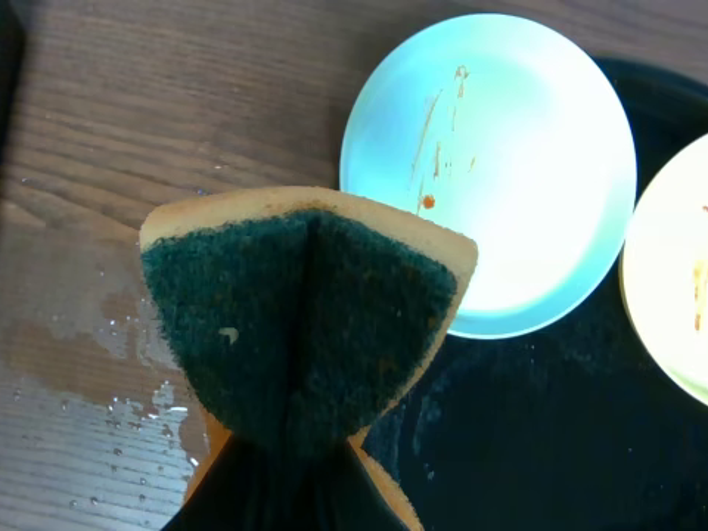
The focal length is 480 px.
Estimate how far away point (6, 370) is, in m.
0.286
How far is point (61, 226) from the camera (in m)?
0.295
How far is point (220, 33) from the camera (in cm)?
31.1
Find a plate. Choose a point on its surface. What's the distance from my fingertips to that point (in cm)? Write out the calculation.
Where the fingertips would meet: at (280, 435), depth: about 9.5 cm
Plate: at (490, 148), depth: about 29.6 cm
Forward = object depth - fingertip depth = 29.6 - 9.5 = 20.1 cm
Right of the fingertips: about 12.8 cm
Down from the fingertips: about -10.7 cm
Straight-line distance = sqrt(forward^2 + right^2 + down^2) = sqrt(20.1^2 + 12.8^2 + (-10.7)^2) = 26.1 cm
